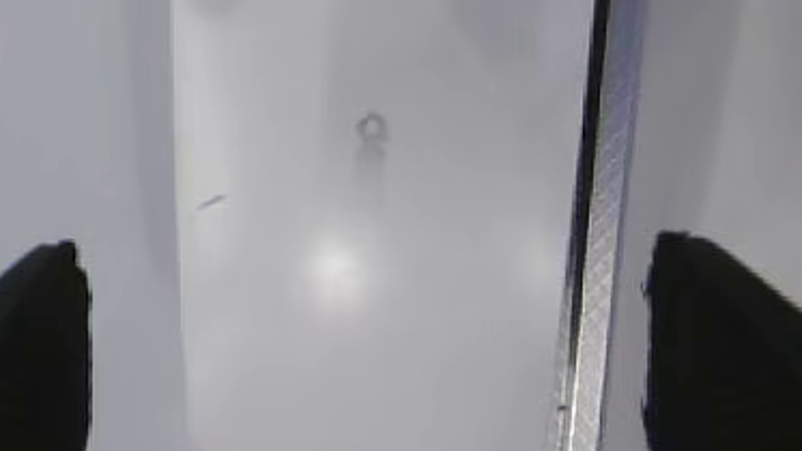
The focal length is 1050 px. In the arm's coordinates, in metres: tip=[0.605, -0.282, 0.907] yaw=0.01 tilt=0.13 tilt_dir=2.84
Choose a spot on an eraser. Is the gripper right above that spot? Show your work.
Eraser: at (381, 91)
Spot straight below the gripper: (393, 132)
Offset right in the picture ≈ -0.002 m
Offset up in the picture ≈ 0.007 m
Picture right, in the arm's axes = (cos(yaw), sin(yaw)) = (cos(0.01), sin(0.01)) = (1.000, 0.010)
Picture up, in the arm's axes = (-sin(yaw), cos(yaw)) = (-0.010, 1.000)
Move = offset right × picture right + offset up × picture up = -0.002 × (1.000, 0.010) + 0.007 × (-0.010, 1.000) = (-0.002, 0.007) m
Goal = tip + move = (0.605, -0.282) + (-0.002, 0.007) = (0.603, -0.275) m
Distance to move = √((-0.002)² + 0.007²) = 0.007 m
Lined up (within 0.02 m)? 0.007 < 0.02, so yes
